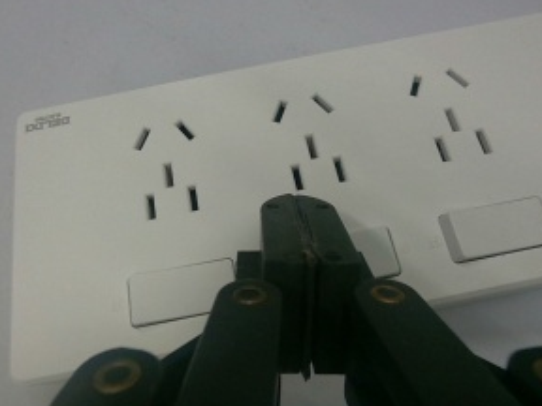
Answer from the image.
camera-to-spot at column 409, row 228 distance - 115 millimetres.
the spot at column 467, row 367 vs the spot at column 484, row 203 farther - The spot at column 484, row 203.
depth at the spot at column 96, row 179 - 123 millimetres.
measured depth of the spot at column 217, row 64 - 166 millimetres.
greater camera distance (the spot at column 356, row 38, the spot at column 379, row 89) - The spot at column 356, row 38.
